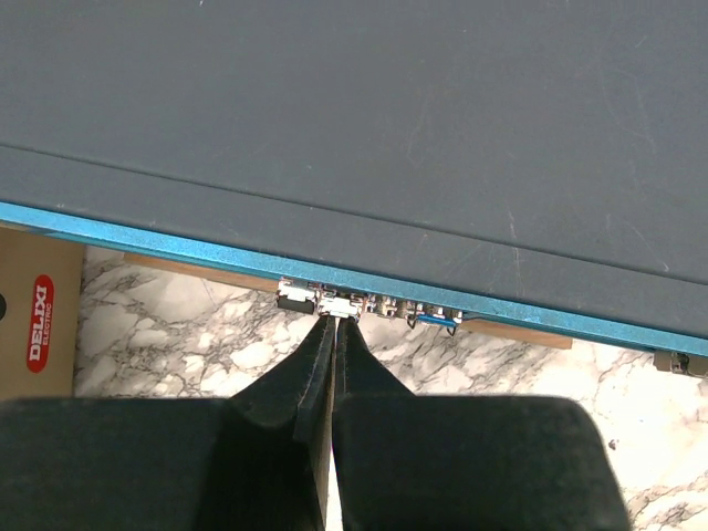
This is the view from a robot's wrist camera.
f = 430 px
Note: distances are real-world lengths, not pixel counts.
The spot at pixel (90, 170) and the spot at pixel (657, 23) sit about 178 mm from each other.
Between the spot at pixel (396, 131) and the spot at pixel (155, 285), the object deeper in the scene is the spot at pixel (155, 285).
Judging by eye, the spot at pixel (90, 170) is 119 mm from the camera.
